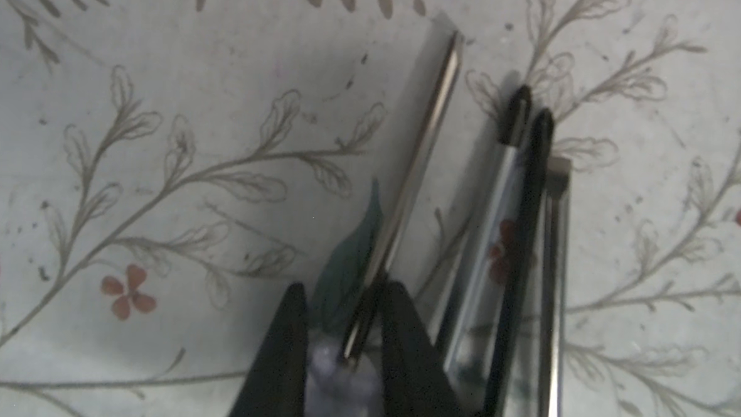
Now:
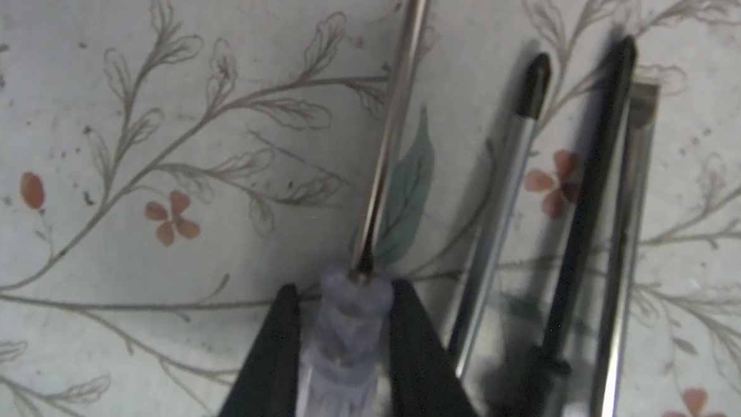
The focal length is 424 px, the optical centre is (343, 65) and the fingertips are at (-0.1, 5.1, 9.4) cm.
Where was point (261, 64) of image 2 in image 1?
[219, 139]
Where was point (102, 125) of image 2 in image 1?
[60, 200]
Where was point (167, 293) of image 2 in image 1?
[122, 369]
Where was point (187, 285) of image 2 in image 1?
[142, 360]
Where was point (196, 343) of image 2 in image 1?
out of view
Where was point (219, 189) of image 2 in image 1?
[176, 263]
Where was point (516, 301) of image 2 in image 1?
[465, 367]
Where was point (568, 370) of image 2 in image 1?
out of view
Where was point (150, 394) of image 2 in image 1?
out of view
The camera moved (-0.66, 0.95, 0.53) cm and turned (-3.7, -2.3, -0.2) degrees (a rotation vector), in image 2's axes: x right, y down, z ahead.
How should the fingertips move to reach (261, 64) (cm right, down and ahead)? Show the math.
In image 1: (219, 139)
Lens distortion: small, but non-square pixels can throw off triangulation
Depth ≈ 9.3 cm
Right of the camera = (x - centre x) * depth / focal length = (261 - 343) * 9.3 / 424 = -1.8 cm
Down from the camera = (y - centre y) * depth / focal length = (64 - 65) * 9.3 / 424 = 0.0 cm
From the fingertips = (right, down, depth) - fingertips = (-1.8, 0.0, 9.3) - (-0.1, 5.1, 9.4) = (-1.7, -5.1, -0.1) cm
Would closing now pinch that exact spot? no
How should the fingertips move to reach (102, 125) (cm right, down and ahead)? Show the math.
In image 1: (60, 200)
Lens distortion: small, but non-square pixels can throw off triangulation
Depth ≈ 9.6 cm
Right of the camera = (x - centre x) * depth / focal length = (102 - 343) * 9.6 / 424 = -5.5 cm
Down from the camera = (y - centre y) * depth / focal length = (125 - 65) * 9.6 / 424 = 1.4 cm
From the fingertips = (right, down, depth) - fingertips = (-5.5, 1.4, 9.6) - (-0.1, 5.1, 9.4) = (-5.4, -3.7, 0.2) cm
Would closing now pinch that exact spot? no
